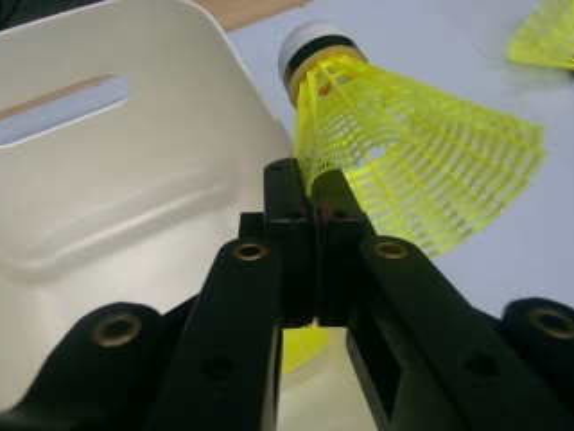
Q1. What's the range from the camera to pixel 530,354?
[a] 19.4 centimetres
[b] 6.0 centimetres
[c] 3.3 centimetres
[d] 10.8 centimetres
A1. b

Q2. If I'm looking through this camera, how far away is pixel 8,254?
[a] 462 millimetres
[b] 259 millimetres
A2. b

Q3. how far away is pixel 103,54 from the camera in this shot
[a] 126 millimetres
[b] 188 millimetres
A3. b

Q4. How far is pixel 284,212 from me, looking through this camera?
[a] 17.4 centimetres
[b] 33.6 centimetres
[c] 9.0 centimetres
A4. c

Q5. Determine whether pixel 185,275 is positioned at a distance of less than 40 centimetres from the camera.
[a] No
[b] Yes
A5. b

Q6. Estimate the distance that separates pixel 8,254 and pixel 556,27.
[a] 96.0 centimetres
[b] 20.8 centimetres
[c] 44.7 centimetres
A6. c

